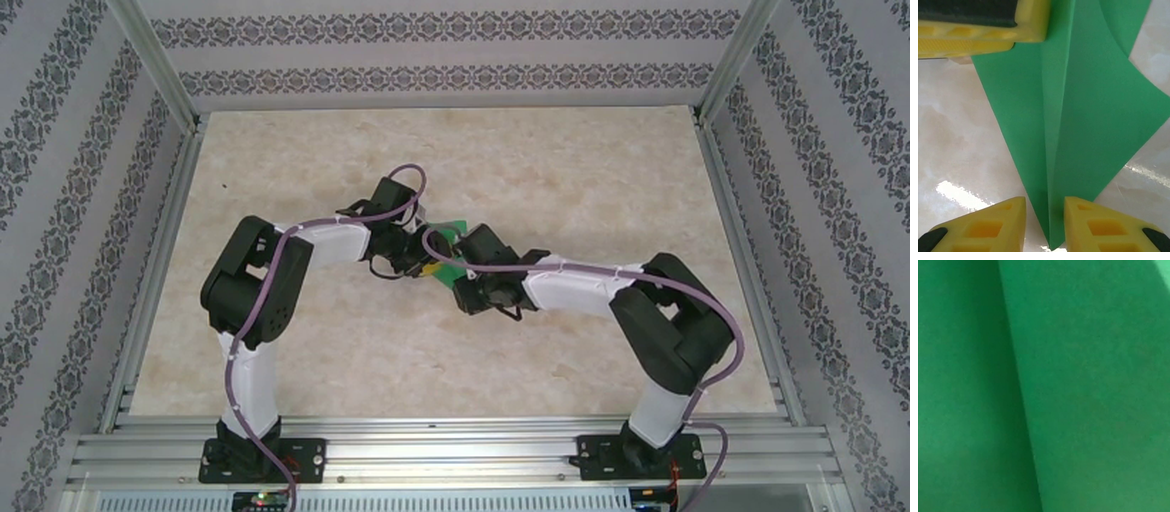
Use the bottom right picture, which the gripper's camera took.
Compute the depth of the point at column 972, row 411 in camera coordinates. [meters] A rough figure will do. roughly 0.07 metres
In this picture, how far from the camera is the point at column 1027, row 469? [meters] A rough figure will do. roughly 0.09 metres
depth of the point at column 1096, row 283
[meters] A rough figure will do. roughly 0.07 metres
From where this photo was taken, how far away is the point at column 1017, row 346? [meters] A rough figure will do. roughly 0.08 metres
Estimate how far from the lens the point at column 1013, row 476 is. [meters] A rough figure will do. roughly 0.08 metres
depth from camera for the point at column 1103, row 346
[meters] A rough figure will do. roughly 0.07 metres
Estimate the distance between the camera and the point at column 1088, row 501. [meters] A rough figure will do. roughly 0.08 metres
